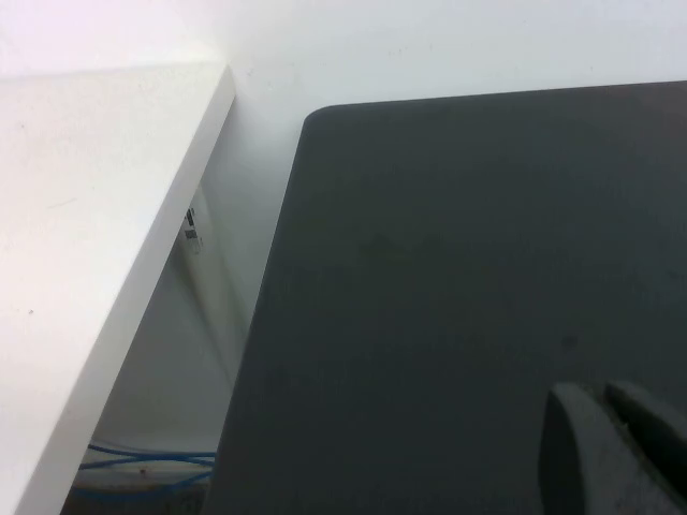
[request] Distance of the point at (x=522, y=446) from the lens? Roughly is fine.
[reply] 33 centimetres.
[request] distance the point at (x=324, y=442) and the point at (x=67, y=386)
Roughly is fine.
[reply] 15 centimetres.
[request] How far does the point at (x=378, y=481) lie from the point of view of this shot? Roughly is fine.
[reply] 33 centimetres.
[request] At what distance from the camera does the point at (x=324, y=442) appear? Roughly is fine.
[reply] 35 centimetres.
[request] Find the distance between the point at (x=576, y=200) and the point at (x=225, y=296). Roughly is fine.
[reply] 46 centimetres.
[request] Depth to the point at (x=67, y=386), please. Roughly is fine.
[reply] 36 centimetres.
